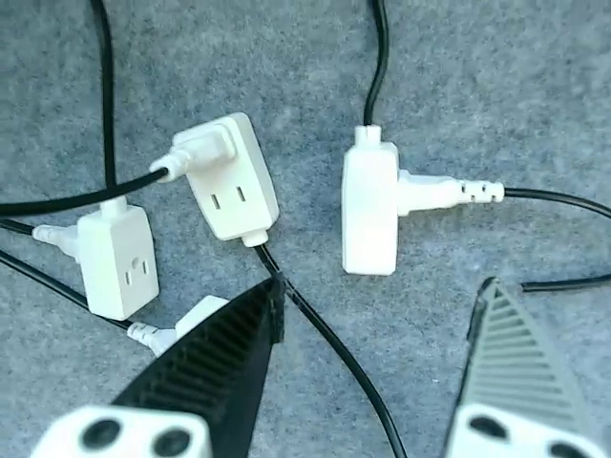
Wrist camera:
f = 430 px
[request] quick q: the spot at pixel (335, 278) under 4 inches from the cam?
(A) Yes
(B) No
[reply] (B)
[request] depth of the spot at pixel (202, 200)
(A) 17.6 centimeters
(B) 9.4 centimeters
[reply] (A)
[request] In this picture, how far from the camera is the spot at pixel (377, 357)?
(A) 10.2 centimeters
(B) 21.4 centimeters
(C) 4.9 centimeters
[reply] (B)
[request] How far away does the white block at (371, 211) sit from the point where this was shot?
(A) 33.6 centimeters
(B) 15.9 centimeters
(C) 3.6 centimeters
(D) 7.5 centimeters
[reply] (B)
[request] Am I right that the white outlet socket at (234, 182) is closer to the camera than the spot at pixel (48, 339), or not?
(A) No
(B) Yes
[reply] (B)
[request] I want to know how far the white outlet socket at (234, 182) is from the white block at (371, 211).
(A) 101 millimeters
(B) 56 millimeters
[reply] (B)
